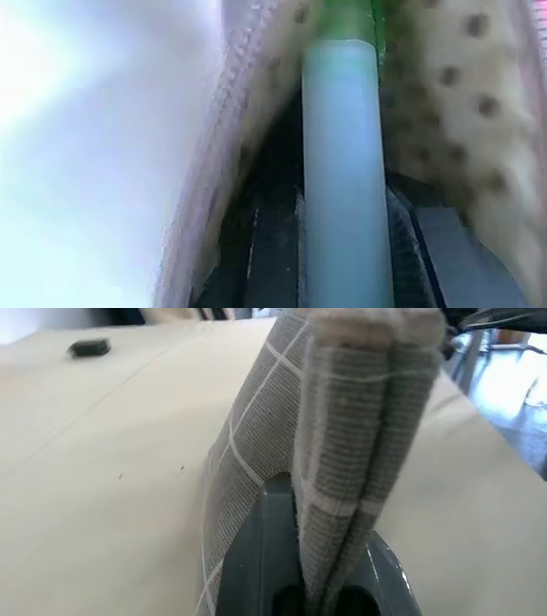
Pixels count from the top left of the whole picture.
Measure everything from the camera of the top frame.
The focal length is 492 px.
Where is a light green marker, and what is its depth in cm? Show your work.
Pixel: (344, 224)
Edges: (303, 189), (384, 184)
Apparent size = √((384 - 303)² + (189 - 184)²) = 81 px
Actual size ≈ 1.2 cm
Depth = focal length · actual size / apparent size = 492 · 1.2 / 81 = 7.3 cm
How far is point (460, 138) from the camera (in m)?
0.079
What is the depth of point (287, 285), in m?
0.061
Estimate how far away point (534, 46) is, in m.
0.066
